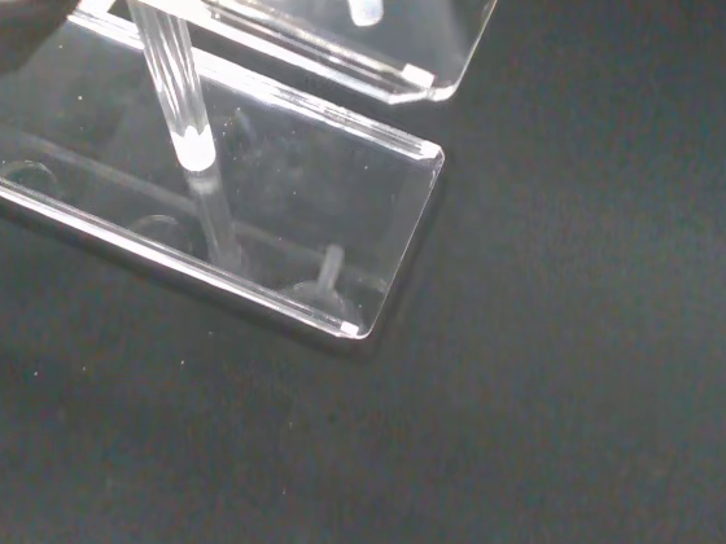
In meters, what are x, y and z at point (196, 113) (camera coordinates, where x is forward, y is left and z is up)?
(0.305, 0.065, 0.062)

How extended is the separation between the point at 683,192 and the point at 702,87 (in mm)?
57

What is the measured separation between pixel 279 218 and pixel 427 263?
66 millimetres

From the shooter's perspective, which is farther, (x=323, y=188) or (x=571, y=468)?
(x=323, y=188)

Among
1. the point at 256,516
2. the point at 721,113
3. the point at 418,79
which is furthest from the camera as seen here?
the point at 721,113

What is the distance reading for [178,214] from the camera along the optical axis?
0.34m

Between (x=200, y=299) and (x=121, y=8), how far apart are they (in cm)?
14.9

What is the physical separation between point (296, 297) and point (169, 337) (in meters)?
0.05

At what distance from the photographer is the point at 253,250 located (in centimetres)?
33.4

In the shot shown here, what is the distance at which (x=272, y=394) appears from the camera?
31.6 cm

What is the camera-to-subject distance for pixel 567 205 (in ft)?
1.15

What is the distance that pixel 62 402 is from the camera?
0.31 meters

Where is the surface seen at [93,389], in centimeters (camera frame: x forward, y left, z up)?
(31.2, 10.6, -4.6)

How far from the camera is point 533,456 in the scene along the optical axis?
0.32 meters

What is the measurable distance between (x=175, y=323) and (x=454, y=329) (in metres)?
0.12

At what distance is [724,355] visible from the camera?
33.4 centimetres

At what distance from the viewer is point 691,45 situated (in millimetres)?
383

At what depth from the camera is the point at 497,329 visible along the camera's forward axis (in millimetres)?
331

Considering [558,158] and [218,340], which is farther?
[558,158]

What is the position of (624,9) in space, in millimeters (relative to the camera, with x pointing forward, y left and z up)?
(387, -126, 128)

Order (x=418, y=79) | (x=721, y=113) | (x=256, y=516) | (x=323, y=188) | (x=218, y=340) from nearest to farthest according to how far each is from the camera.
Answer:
(x=418, y=79) → (x=256, y=516) → (x=218, y=340) → (x=323, y=188) → (x=721, y=113)

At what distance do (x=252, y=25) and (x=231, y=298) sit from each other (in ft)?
0.57

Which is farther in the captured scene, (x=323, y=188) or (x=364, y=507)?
(x=323, y=188)
